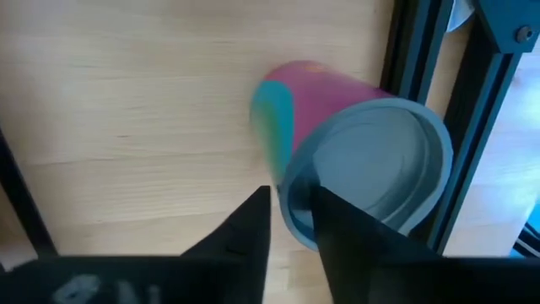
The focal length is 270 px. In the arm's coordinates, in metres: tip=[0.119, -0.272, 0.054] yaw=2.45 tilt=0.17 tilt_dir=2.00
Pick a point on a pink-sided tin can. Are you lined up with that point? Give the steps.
Pink-sided tin can: at (359, 160)
Going straight down, the gripper lands at: (295, 196)
Offset right in the picture ≈ 0.027 m
Offset up in the picture ≈ 0.011 m
Picture right, in the arm's axes = (cos(yaw), sin(yaw)) = (cos(2.45), sin(2.45)) = (-0.770, 0.638)
Picture up, in the arm's axes = (-sin(yaw), cos(yaw)) = (-0.638, -0.770)
Move = offset right × picture right + offset up × picture up = 0.027 × (-0.770, 0.638) + 0.011 × (-0.638, -0.770) = (-0.028, 0.009) m
Target = tip + move = (0.119, -0.272) + (-0.028, 0.009) = (0.091, -0.263) m
Distance to move = √((-0.028)² + 0.009²) = 0.029 m
Lined up (within 0.02 m)? 0.029 ≥ 0.02, so no
